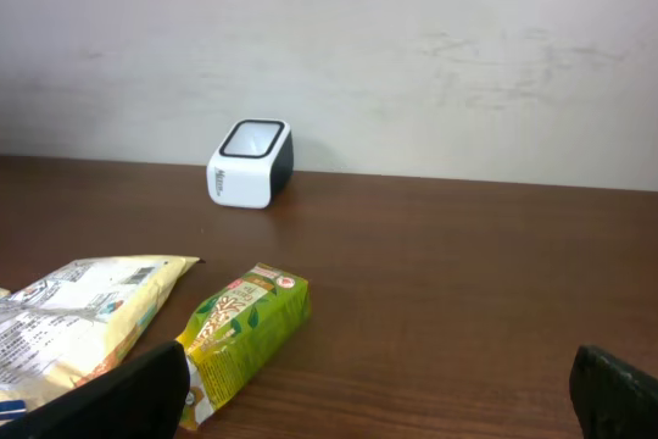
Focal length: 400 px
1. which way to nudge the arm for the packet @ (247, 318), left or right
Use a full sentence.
Horizontally, the packet @ (247, 318) is offset from the gripper to the left.
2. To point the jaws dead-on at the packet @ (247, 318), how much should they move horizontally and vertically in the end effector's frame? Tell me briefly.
Shift 3.7 inches to the left and 4.4 inches down.
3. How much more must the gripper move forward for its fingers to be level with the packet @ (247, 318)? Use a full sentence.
Along the tool axis, the packet @ (247, 318) sits beyond the tool tip by 6.1 inches.
